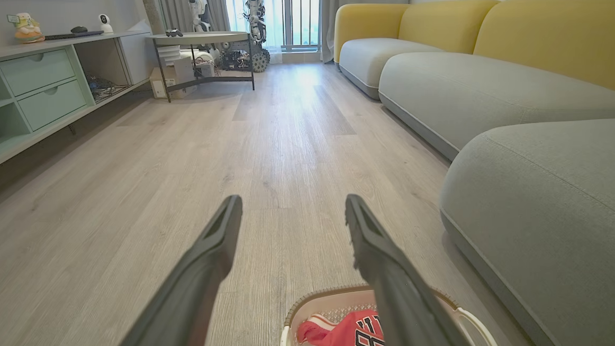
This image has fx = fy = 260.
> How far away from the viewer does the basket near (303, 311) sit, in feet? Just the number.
1.5
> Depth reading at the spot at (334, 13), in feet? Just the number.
10.8
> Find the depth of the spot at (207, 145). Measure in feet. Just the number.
4.4
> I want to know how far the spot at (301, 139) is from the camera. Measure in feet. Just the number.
4.6
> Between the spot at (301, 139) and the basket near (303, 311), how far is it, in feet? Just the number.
3.4
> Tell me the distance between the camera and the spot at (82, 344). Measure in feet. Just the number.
1.7
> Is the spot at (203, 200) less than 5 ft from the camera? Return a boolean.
true
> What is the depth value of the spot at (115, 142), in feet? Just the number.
4.6
